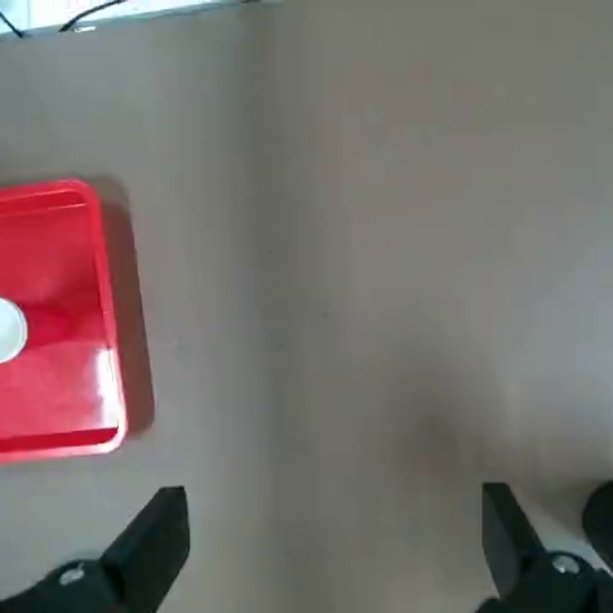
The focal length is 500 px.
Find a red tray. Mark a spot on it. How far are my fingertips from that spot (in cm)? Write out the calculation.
Where the fingertips would meet: at (339, 487), depth ≈ 15.6 cm
Red tray: at (27, 244), depth ≈ 62.8 cm
Forward = object depth − fingertip depth = 62.8 − 15.6 = 47.2 cm
Right of the fingertips ≈ -42.1 cm
Down from the fingertips ≈ -14.0 cm
Total distance = √(forward² + right² + down²) = √(47.2² + (-42.1)² + (-14.0)²) = 64.8 cm
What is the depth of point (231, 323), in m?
0.616
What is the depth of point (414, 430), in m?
0.607
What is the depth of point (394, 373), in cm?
60.5
